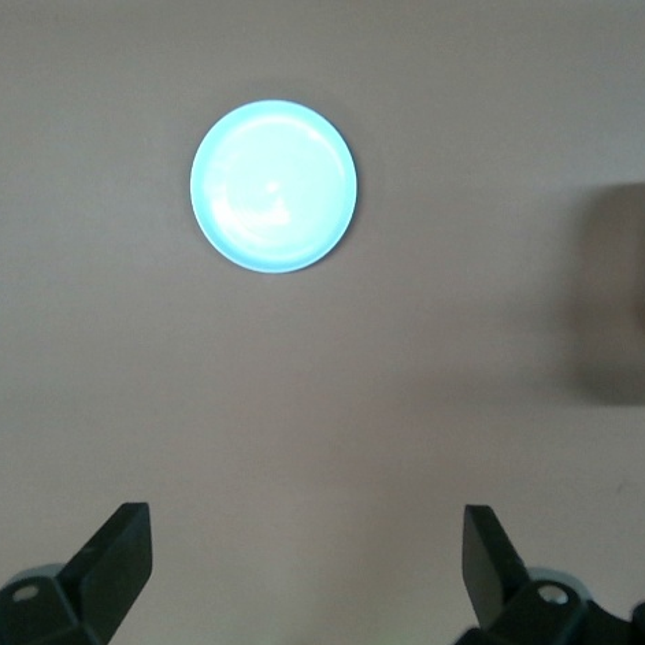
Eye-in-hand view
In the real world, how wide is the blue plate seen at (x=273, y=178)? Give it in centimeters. I'd put it at 18.6 centimeters.
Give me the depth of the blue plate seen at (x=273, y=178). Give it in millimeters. 597 millimeters, roughly.
